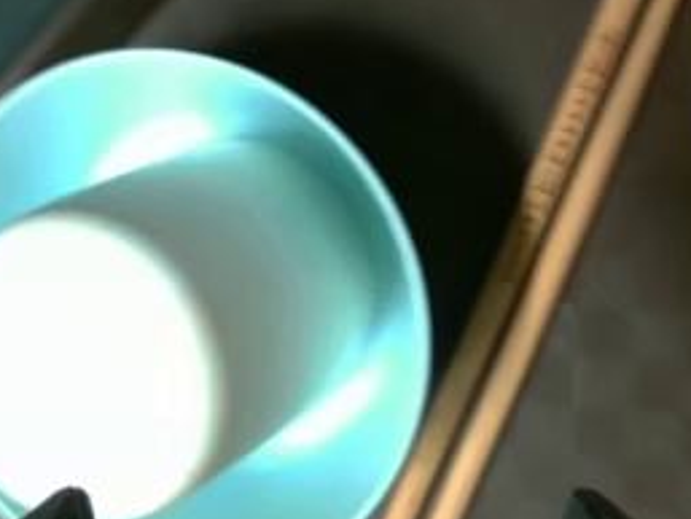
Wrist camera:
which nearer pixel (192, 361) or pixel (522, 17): pixel (192, 361)
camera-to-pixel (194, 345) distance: 5.7 inches
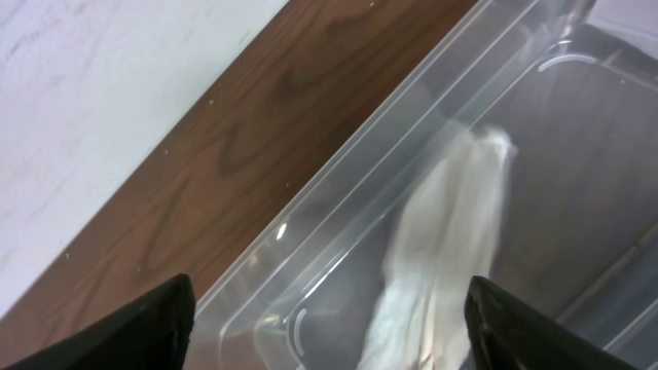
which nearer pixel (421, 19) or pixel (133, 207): pixel (421, 19)
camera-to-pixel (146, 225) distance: 13.4 inches
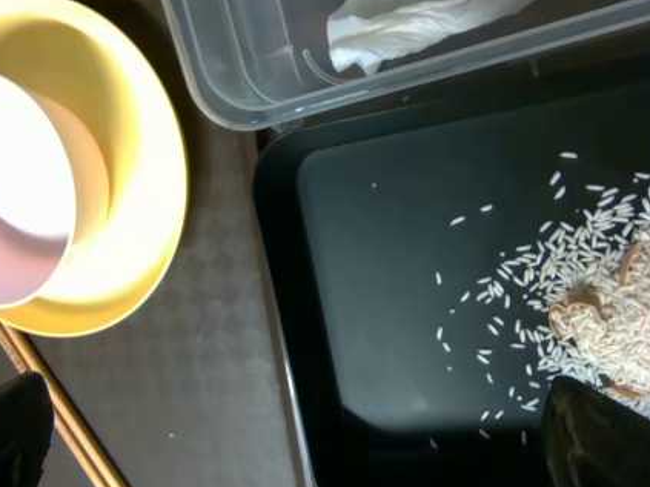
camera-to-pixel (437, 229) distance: 9.6 inches
